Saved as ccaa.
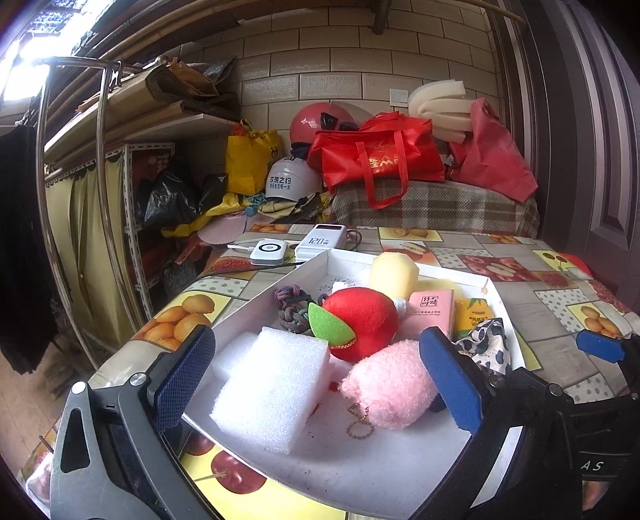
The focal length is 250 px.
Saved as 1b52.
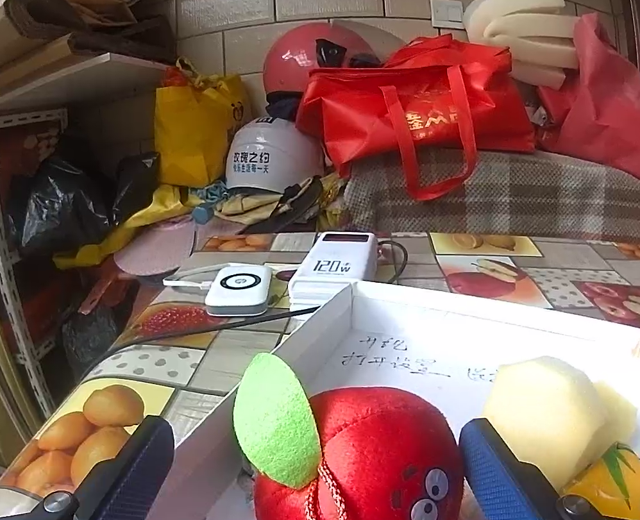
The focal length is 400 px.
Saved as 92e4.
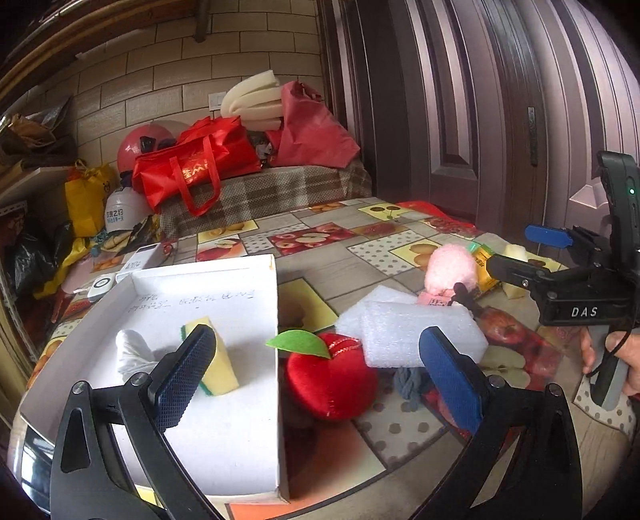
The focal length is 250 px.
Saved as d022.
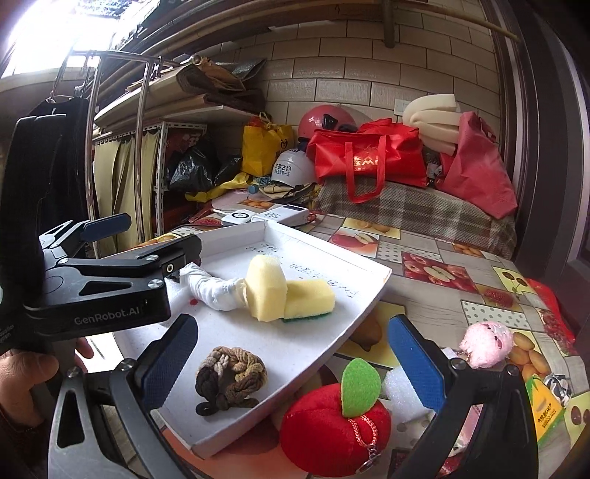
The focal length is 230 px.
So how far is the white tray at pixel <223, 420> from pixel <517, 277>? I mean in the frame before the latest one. 9.2 in
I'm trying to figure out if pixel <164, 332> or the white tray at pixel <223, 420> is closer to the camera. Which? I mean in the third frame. The white tray at pixel <223, 420>
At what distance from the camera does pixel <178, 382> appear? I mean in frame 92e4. 2.8 in
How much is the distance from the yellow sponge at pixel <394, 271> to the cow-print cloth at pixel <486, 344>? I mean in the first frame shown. 5.2 in
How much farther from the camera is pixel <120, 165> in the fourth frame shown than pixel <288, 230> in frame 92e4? 18.3 in
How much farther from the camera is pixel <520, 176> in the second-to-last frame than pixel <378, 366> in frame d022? 9.0 in
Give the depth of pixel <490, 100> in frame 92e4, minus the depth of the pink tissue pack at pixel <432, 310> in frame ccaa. 10.3 in
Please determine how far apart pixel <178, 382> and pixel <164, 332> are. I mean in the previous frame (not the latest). 8.7 in
